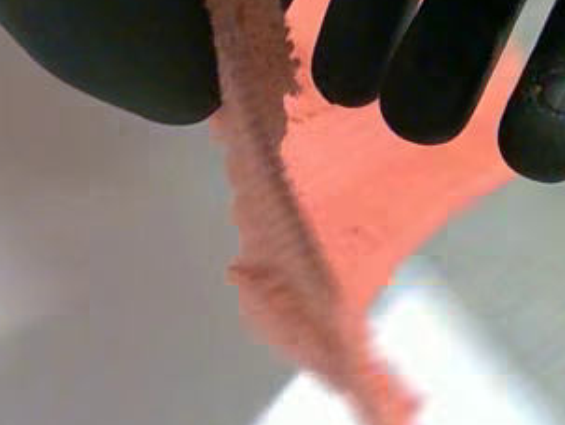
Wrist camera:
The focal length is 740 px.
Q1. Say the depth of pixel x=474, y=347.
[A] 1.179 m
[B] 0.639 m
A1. B

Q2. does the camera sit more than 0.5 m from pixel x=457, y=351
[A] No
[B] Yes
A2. B

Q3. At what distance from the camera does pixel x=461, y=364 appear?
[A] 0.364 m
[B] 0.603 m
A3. B

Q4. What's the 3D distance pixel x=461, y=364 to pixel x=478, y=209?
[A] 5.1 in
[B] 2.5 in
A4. A

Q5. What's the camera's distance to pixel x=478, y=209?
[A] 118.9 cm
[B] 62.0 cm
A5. B

